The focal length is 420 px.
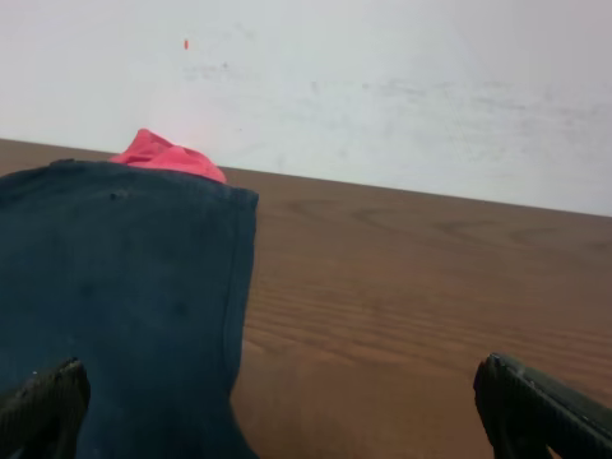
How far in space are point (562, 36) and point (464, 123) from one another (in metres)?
0.147

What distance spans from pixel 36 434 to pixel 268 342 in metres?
0.264

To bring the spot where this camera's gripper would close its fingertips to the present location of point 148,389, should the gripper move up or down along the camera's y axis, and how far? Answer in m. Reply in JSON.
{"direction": "down", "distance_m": 0.064}

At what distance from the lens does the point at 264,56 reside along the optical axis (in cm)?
54.4

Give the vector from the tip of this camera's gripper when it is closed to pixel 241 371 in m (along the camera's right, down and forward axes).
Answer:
(-0.042, 0.071, 0.208)

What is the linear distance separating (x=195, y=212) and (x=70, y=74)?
0.338 meters

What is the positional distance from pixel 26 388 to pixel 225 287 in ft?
0.953

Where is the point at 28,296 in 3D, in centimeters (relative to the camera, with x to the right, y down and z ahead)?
(-18.4, 4.5, 26.4)

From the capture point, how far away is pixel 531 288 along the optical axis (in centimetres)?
44.5

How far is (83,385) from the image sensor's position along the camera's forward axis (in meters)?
0.091

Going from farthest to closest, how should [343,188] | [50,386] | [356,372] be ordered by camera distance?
[343,188], [356,372], [50,386]

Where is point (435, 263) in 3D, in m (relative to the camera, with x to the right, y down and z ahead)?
(0.142, 0.037, 0.465)

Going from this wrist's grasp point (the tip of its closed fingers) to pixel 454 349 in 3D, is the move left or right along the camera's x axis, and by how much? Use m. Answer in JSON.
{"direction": "right", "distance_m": 0.130}

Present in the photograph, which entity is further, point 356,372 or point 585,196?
point 585,196

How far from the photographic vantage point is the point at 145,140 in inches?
22.39

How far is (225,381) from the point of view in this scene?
0.930ft

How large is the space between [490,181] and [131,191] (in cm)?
49.6

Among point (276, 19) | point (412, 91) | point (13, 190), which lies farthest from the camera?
point (412, 91)

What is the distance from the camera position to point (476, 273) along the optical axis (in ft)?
1.503

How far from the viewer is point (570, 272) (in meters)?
0.486

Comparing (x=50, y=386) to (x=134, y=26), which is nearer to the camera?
(x=50, y=386)

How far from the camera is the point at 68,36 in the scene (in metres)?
0.538

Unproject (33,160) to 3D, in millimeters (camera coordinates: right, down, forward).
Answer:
(-386, -98, 563)

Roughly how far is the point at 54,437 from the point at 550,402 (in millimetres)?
94

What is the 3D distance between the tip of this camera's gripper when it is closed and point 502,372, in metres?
0.048

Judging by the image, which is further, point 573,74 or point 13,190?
point 573,74

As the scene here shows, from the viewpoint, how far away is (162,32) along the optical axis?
1.747 ft
